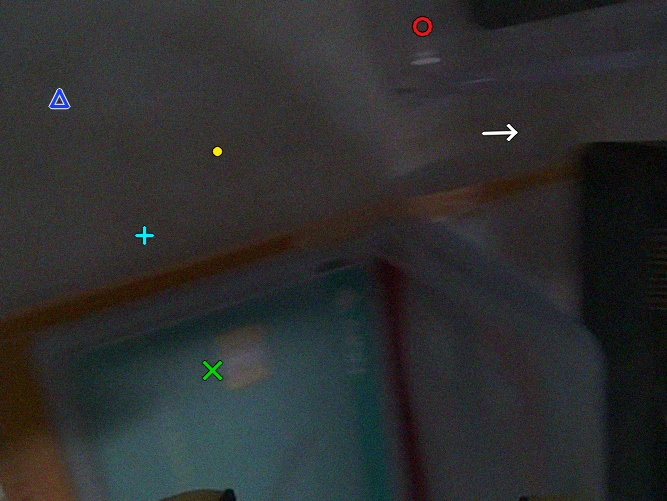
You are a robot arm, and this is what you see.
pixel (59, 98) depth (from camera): 10.7 centimetres.
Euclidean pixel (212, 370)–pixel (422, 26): 7.8 centimetres.
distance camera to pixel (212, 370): 11.6 centimetres.
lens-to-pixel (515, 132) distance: 15.3 centimetres.
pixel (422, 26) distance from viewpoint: 13.6 centimetres.
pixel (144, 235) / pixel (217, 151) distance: 1.9 centimetres.
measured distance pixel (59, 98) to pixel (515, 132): 9.6 centimetres.
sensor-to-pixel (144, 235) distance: 11.7 centimetres.
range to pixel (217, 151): 12.0 centimetres.
